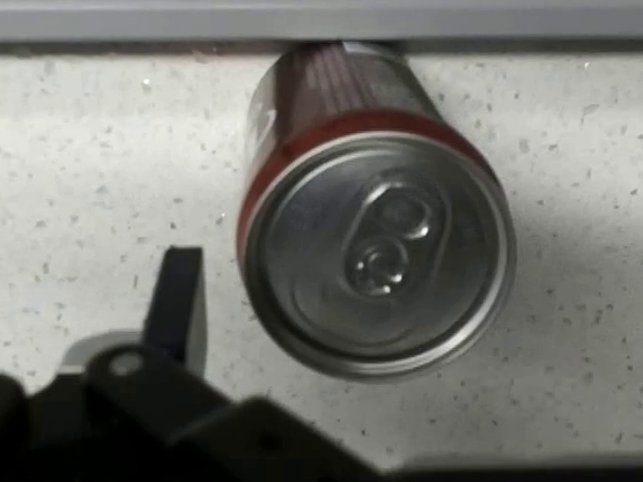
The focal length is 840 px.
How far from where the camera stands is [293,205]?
16.5 centimetres

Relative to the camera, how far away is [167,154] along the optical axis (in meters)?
0.27

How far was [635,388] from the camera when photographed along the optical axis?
0.31 m

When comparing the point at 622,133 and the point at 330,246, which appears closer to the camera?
the point at 330,246

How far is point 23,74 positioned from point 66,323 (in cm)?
8.6

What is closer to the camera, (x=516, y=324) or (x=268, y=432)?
(x=268, y=432)

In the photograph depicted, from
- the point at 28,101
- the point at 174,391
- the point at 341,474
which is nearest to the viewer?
the point at 341,474

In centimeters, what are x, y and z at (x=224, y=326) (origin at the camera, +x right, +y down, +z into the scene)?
(-3.3, 2.9, 29.0)

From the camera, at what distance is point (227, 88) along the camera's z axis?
257 millimetres

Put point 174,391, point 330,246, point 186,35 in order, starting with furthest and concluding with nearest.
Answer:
point 186,35, point 330,246, point 174,391

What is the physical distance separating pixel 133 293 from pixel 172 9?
0.10 metres

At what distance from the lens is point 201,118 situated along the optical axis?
0.26m

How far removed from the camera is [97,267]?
279 millimetres

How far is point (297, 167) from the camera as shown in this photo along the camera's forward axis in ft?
0.53

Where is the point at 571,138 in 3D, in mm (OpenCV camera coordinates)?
(79, -33, 270)

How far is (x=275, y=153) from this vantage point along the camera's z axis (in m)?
0.17

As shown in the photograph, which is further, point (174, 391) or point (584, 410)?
point (584, 410)

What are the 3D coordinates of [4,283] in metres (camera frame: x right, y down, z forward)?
(-0.106, 0.014, 0.279)

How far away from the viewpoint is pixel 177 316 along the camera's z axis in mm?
131

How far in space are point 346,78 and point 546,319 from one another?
13.8 cm

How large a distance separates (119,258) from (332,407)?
9.3 centimetres

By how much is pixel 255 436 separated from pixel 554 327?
0.22m

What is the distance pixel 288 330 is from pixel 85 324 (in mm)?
134
